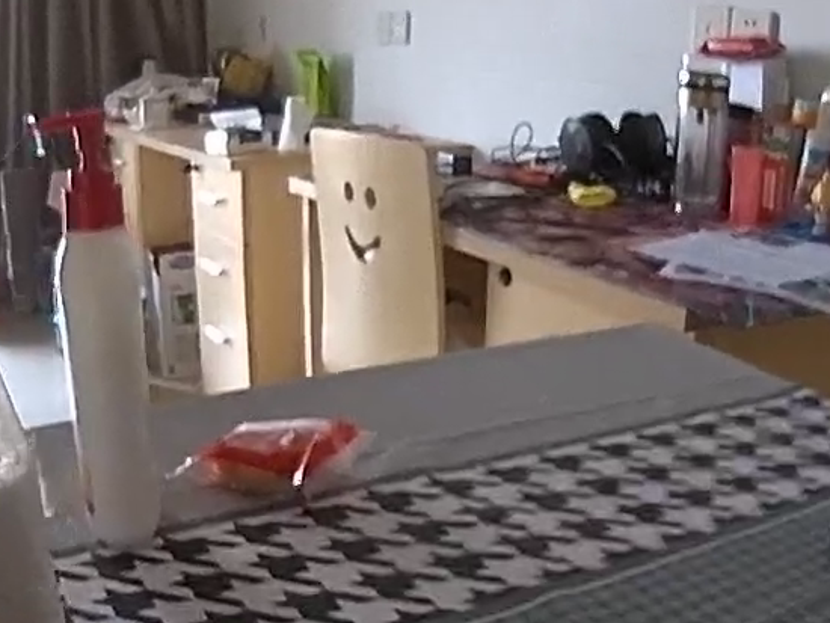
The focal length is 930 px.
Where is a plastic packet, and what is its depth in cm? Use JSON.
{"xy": [308, 453], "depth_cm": 46.3}
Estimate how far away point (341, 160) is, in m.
1.310
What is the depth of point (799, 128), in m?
1.238
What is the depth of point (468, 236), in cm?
112.6
